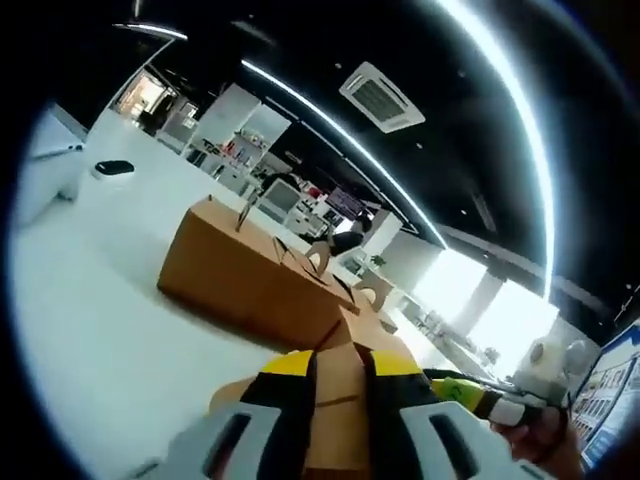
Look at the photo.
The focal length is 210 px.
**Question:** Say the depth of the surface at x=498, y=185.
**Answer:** It's 6.6 feet away.

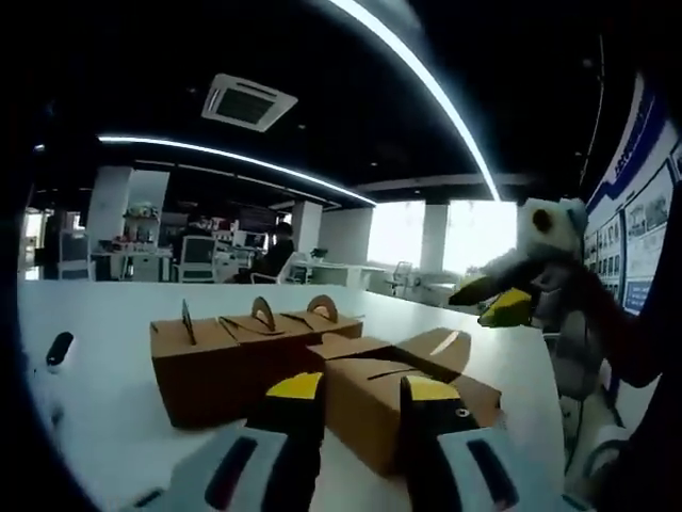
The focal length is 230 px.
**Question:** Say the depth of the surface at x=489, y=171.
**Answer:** It's 9.1 feet away.

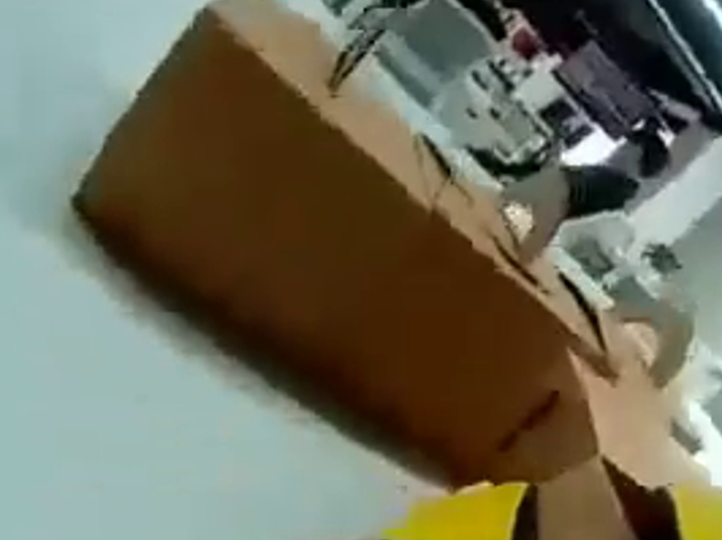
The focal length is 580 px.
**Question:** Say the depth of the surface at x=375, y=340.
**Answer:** It's 0.7 feet away.

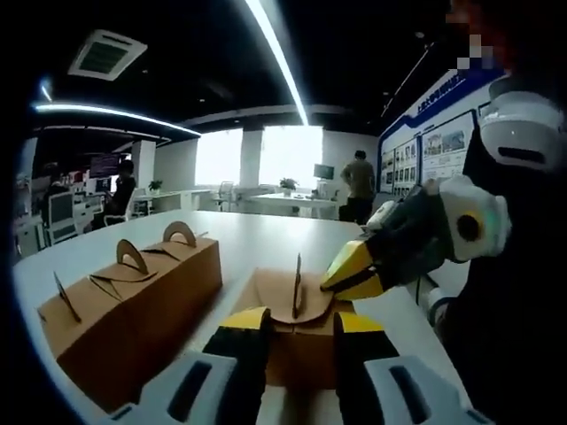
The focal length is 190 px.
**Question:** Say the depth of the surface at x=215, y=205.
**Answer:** It's 14.7 feet away.

